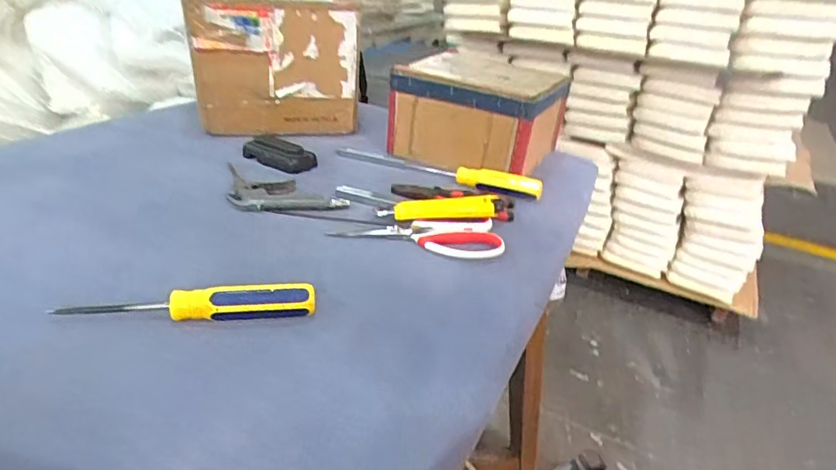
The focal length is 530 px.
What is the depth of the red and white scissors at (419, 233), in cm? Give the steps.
Edges: (330, 236), (499, 236)
Real span across the view ≈ 18.4 cm
Apparent span = 499 - 330 = 169 px
Depth = focal length * real span / apparent span = 530 * 18.4 / 169 = 57.7 cm
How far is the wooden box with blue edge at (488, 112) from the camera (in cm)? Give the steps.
Edges: (388, 97), (560, 130)
Real span across the view ≈ 26.4 cm
Apparent span = sqrt((560 - 388)^2 + (130 - 97)^2) = 175 px
Depth = focal length * real span / apparent span = 530 * 26.4 / 175 = 80.0 cm
